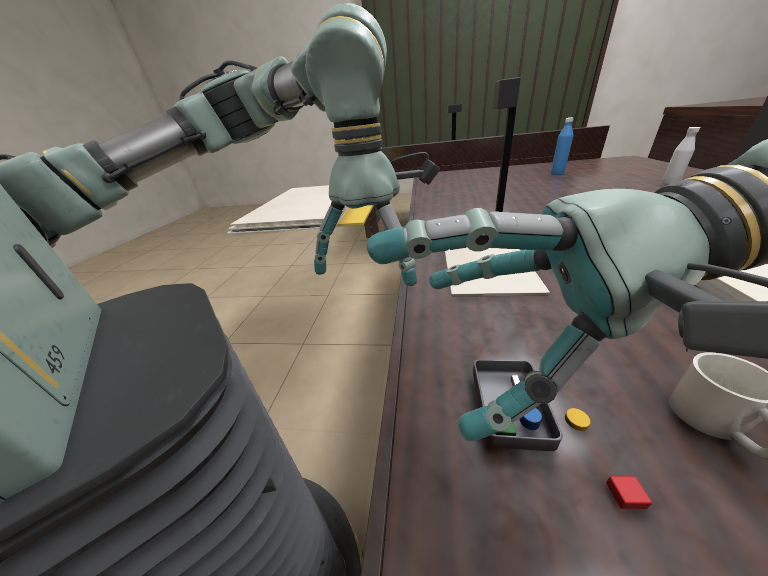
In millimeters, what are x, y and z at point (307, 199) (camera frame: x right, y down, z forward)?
(-410, -474, 1460)

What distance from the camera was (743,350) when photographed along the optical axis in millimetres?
90

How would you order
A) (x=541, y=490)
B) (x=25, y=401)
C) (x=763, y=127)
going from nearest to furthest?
(x=25, y=401), (x=541, y=490), (x=763, y=127)

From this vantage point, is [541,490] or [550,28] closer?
[541,490]

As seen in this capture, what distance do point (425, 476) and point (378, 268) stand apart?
2.188 metres

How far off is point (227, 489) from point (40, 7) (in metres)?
5.799

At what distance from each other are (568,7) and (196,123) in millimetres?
4891

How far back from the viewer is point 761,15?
3178 mm

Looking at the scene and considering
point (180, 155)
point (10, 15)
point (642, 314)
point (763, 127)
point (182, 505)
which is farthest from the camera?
point (10, 15)

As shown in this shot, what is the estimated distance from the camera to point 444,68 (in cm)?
369.7

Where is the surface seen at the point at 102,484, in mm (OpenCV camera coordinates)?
(-202, 141, 196)

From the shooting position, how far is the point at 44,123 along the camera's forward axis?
311.7 cm

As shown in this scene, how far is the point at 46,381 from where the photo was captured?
218 millimetres

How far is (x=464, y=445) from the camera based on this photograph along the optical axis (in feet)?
1.209

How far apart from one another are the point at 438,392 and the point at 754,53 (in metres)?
6.141

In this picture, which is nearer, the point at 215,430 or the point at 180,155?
the point at 215,430

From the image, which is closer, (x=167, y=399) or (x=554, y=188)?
(x=167, y=399)

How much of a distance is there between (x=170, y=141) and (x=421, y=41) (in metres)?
4.449

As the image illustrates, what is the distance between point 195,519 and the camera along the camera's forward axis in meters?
0.264

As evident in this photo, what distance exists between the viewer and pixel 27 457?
17.9 cm

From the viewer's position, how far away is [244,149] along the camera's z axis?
466.8 centimetres

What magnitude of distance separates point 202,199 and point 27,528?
632.4 centimetres

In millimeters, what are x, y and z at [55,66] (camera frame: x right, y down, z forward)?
(-3885, -2619, 3220)
